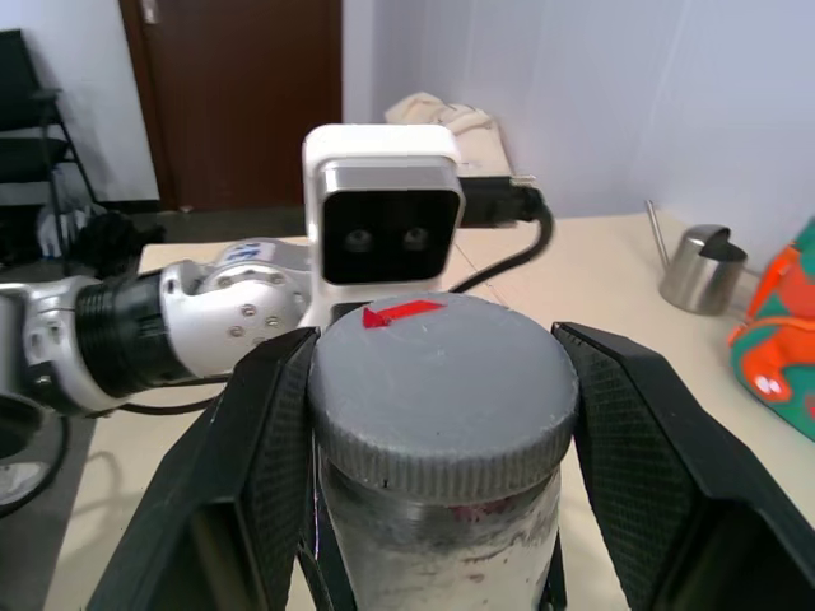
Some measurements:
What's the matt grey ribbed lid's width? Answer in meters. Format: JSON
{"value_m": 0.044}
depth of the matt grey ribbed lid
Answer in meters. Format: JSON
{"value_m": 0.079}
